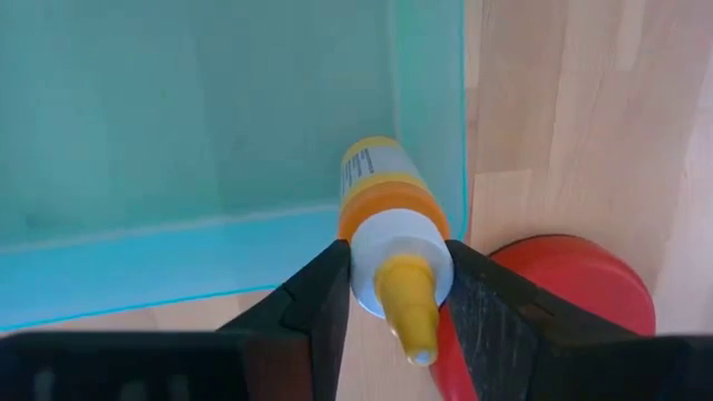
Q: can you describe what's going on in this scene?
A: a dark gripper is holding a small orange and white bottle with a yellow pointed tip over the corner of a see-through teal bin. the bin sits on a light wooden surface. there's a rounded red object beside it, partly hidden by the gripper.
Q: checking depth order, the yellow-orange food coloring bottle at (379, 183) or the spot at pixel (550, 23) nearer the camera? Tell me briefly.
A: the yellow-orange food coloring bottle at (379, 183)
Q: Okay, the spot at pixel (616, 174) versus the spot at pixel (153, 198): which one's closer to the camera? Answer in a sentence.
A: That would be the spot at pixel (153, 198).
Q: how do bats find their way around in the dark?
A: most bats use echolocation, making high-pitched sounds and listening for the echoes.
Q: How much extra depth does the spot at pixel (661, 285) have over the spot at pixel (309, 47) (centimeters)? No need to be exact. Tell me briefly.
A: Around 8 cm deeper.
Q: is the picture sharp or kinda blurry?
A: a bit soft and blurry
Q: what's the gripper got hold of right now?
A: a small bottle with a yellow tip
